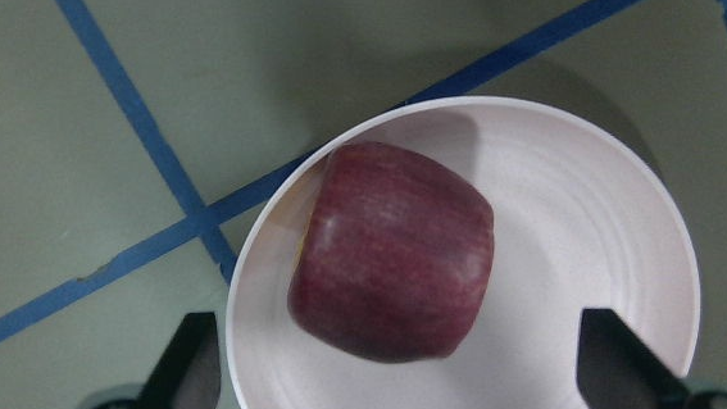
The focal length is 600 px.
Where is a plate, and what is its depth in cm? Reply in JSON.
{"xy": [573, 259], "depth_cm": 26.4}
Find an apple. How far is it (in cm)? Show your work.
Position in the image: (391, 254)
Opposite edges: (367, 360), (425, 156)
Span in the image = √((425 − 367)² + (360 − 156)²) = 212 px
True span ≈ 7.2 cm
Depth = focal length × true span ÷ span in the image = 600 × 7.2 ÷ 212 = 20.4 cm
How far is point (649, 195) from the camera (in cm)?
23.9
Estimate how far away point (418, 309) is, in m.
0.189
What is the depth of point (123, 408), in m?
0.101
